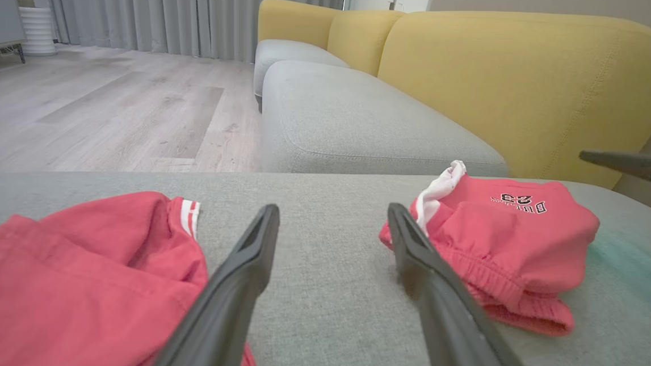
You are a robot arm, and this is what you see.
- depth from camera for the surface at 307,289
[cm] Return JSON.
- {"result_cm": 18.9}
- depth from camera for the surface at 167,103
[cm] Return JSON.
- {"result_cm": 161.4}
- depth from camera for the surface at 384,356
[cm] Return JSON.
- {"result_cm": 15.5}
- depth from camera for the surface at 500,247
[cm] Return JSON.
- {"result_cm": 18.2}
- depth from camera for the surface at 375,0
[cm] Return JSON.
- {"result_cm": 231.2}
- depth from camera for the surface at 625,324
[cm] Return JSON.
- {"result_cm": 19.4}
- how far is the surface at 625,324 from the surface at 36,117 in real life
[cm] Return JSON.
- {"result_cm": 190.1}
- I'd like the distance from the camera to the surface at 36,117. [cm] Return JSON.
- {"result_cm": 122.8}
